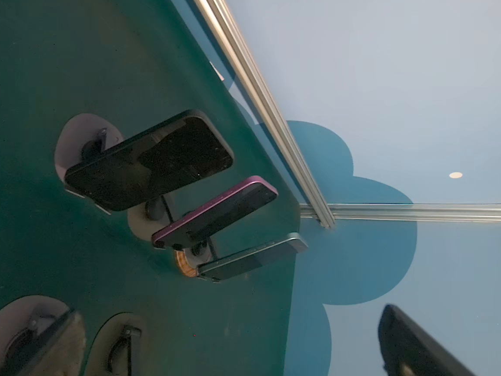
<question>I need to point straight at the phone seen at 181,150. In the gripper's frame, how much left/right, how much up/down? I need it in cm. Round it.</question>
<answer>It's 4 centimeters left and 2 centimeters down in the gripper's frame.</answer>
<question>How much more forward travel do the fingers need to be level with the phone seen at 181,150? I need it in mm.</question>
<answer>Around 157 millimeters forward.</answer>
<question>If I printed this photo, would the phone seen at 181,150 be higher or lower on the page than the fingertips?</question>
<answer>The phone seen at 181,150 is higher in the photo.</answer>
